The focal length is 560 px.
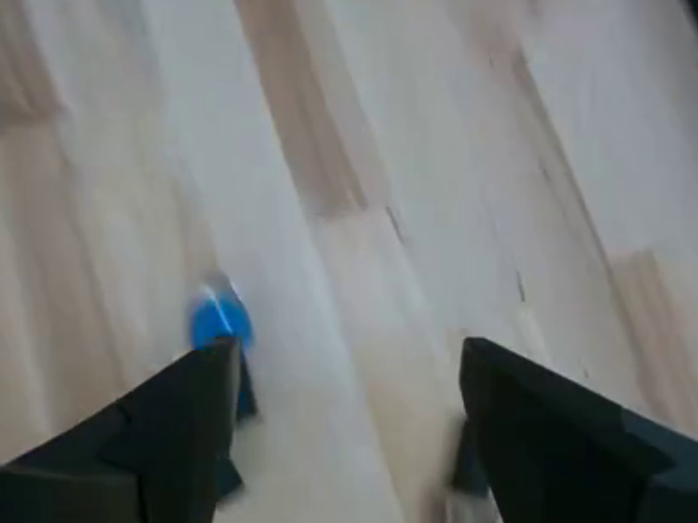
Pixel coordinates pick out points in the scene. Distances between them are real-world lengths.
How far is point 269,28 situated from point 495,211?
0.472 feet

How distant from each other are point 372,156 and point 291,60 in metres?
0.063

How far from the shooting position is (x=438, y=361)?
0.837 feet

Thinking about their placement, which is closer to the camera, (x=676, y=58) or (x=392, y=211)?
(x=392, y=211)

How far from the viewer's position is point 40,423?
224mm

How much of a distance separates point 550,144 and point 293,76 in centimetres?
13.2

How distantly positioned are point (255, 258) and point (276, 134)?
62 millimetres

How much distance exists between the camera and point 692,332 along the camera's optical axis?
0.277 meters

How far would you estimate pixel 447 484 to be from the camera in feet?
0.805

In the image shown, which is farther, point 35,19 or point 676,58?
point 676,58

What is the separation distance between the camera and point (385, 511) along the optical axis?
0.239m

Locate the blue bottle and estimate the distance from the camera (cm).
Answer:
(219, 320), 23.2 cm

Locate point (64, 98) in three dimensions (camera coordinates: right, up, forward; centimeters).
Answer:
(-13.6, 7.8, 25.3)

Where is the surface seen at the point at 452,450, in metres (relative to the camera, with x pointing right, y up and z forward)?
(0.045, -0.083, 0.249)

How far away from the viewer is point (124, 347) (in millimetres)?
235

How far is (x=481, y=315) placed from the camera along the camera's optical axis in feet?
0.861

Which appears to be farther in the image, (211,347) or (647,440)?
(211,347)

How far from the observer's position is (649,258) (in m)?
0.281
